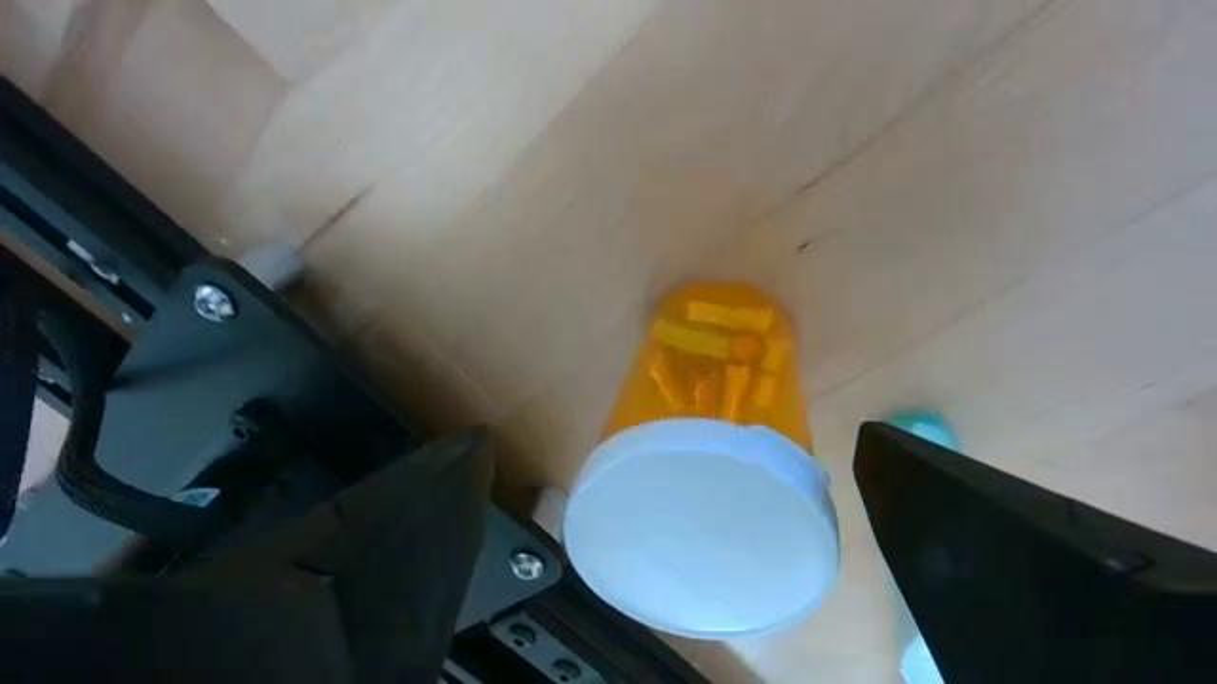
What's the grasp width for the white cap near column 698, row 525? Report lengths in cm. A rough figure will do. Answer in JSON.
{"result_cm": 5}

From where this photo was taken, how far away is the white cap near column 698, row 525? Report lengths in cm. A rough figure will do. Answer in JSON.
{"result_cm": 10}

